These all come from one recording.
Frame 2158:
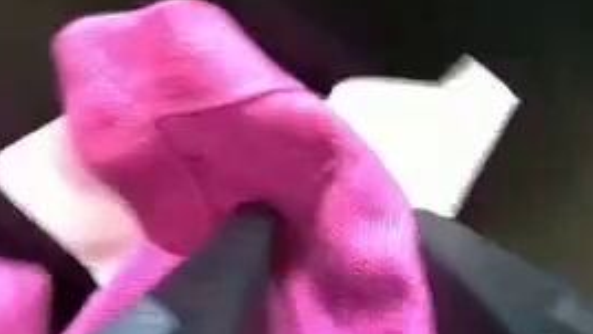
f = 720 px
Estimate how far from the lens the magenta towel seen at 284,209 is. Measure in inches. 3.9 in
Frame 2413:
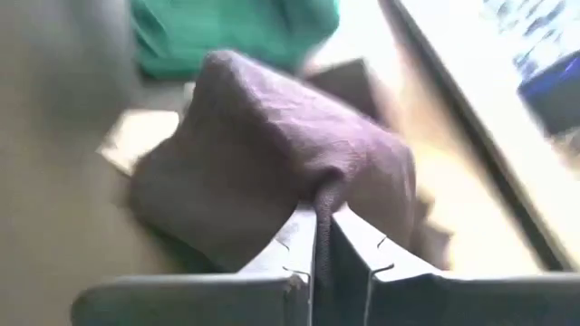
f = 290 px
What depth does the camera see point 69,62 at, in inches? 7.6 in
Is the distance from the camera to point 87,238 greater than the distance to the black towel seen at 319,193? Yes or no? yes
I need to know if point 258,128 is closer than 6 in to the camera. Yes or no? yes
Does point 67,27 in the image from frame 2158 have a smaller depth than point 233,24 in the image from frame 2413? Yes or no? yes
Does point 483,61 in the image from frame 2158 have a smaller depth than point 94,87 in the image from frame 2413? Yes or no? yes
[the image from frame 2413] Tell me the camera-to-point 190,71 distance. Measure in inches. 8.7 in
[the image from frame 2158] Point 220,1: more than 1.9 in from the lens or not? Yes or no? yes
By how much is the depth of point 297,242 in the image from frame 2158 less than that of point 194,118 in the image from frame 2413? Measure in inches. 2.1 in
